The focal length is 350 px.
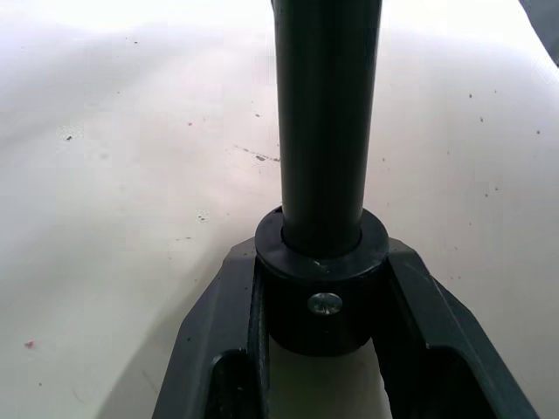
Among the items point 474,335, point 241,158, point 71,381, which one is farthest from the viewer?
point 241,158

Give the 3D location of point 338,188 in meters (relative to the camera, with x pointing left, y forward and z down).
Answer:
(-0.011, 0.064, -0.004)

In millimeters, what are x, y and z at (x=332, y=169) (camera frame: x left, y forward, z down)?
(-10, 62, -7)

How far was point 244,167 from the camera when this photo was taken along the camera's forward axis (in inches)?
5.67

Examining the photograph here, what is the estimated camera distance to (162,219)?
0.120m

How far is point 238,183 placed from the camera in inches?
5.37

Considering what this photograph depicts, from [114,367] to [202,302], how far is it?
40mm

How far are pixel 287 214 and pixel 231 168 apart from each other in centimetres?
7.7

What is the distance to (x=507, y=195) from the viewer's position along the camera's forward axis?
0.136 meters

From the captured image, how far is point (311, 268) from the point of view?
0.068 m

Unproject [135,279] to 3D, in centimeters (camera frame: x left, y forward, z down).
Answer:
(4.3, 10.3, 2.2)

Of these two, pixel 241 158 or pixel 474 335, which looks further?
pixel 241 158

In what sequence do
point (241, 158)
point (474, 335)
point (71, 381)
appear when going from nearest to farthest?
point (474, 335), point (71, 381), point (241, 158)

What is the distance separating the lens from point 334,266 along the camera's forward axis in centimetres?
6.8

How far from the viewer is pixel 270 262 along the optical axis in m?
0.070

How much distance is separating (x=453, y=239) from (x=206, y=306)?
3.57 inches

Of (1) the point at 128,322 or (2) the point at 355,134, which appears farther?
(1) the point at 128,322

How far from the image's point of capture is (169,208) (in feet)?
0.409

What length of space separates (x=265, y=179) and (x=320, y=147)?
8.0 cm

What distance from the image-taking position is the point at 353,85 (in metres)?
0.057

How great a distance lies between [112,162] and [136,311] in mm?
73

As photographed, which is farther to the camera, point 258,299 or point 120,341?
point 120,341

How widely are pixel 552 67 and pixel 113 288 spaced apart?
0.307 metres
